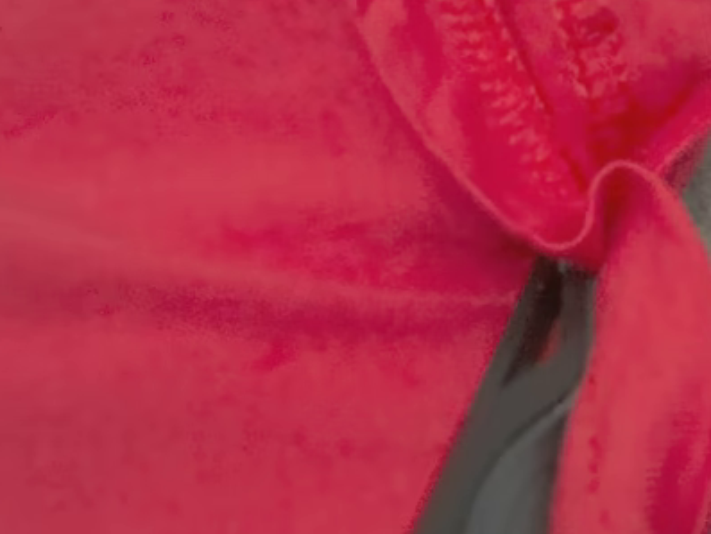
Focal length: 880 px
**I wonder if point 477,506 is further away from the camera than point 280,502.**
No.

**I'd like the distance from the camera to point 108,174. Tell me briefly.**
About 123 mm.

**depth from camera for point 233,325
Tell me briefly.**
105 mm.

